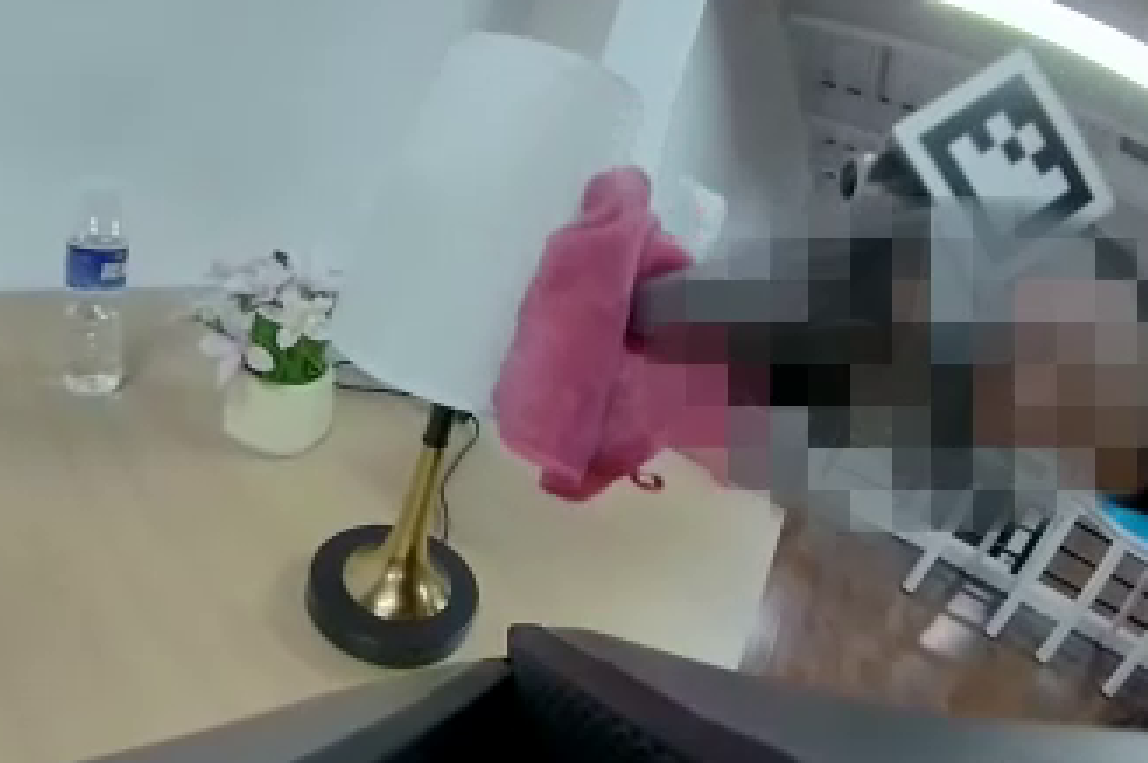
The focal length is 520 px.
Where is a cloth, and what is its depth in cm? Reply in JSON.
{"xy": [586, 348], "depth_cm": 20.0}
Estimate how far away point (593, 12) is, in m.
1.167
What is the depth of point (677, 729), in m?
0.066
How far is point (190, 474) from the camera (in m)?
0.438
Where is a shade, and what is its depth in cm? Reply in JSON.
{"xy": [481, 222], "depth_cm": 22.9}
